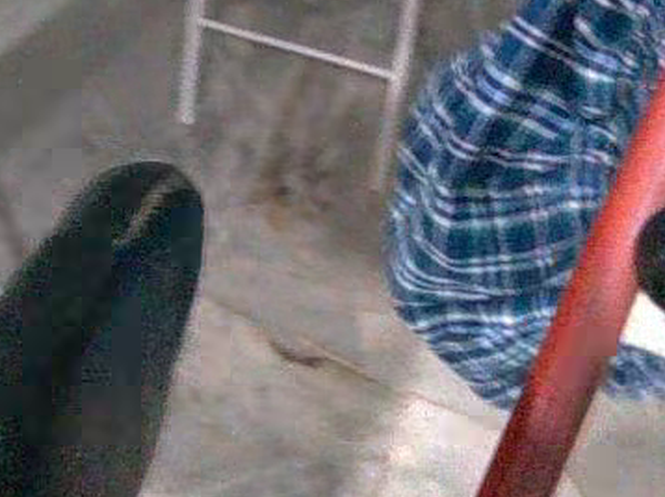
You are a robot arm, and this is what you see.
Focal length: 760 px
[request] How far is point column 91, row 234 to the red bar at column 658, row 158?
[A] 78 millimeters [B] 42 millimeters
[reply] A
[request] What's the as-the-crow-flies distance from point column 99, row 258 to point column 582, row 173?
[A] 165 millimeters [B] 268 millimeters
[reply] A
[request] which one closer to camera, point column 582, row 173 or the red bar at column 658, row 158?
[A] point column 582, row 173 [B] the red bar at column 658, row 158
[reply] B
